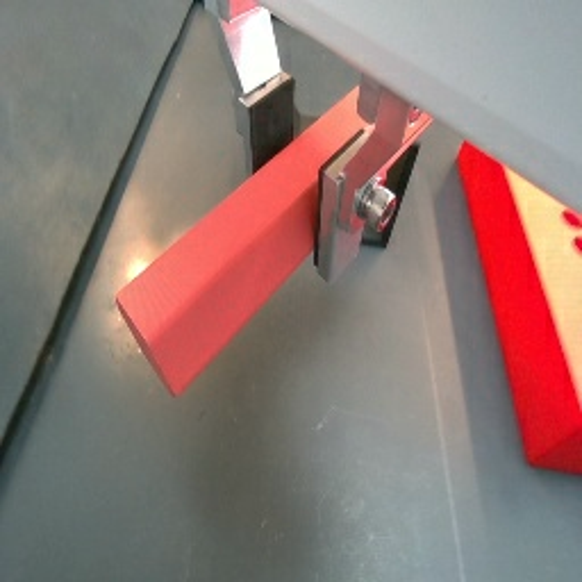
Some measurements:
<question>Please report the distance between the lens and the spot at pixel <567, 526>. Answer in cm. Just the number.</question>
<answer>19.9</answer>
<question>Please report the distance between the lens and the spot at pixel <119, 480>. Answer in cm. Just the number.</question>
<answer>19.1</answer>
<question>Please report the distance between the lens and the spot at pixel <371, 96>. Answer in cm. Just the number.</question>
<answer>11.0</answer>
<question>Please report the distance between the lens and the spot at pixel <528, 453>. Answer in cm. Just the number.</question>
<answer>21.3</answer>
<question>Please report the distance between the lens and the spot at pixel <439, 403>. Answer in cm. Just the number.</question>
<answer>22.7</answer>
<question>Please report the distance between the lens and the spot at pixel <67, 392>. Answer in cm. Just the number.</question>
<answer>21.1</answer>
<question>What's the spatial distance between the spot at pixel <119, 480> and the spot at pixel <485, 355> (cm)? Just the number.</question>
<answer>24.1</answer>
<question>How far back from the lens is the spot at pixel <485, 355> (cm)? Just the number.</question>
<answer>24.7</answer>
